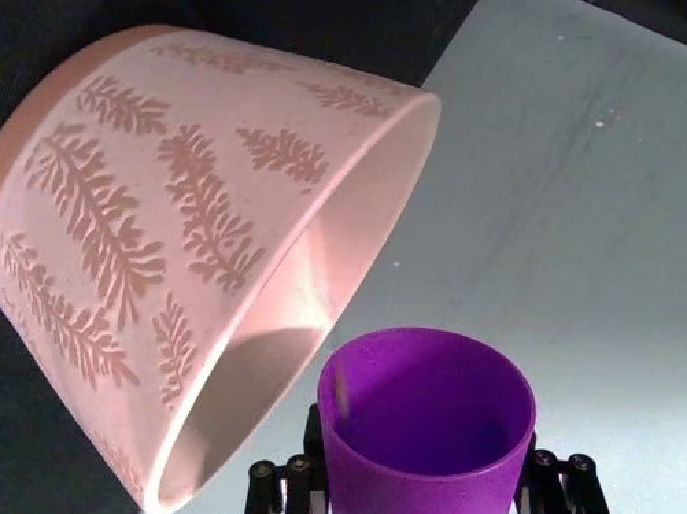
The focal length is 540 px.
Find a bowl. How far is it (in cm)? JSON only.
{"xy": [146, 209], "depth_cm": 10.9}
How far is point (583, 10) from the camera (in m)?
0.789
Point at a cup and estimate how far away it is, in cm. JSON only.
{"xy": [423, 442], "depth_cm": 16.1}
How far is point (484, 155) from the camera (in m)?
0.765
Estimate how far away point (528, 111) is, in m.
0.770
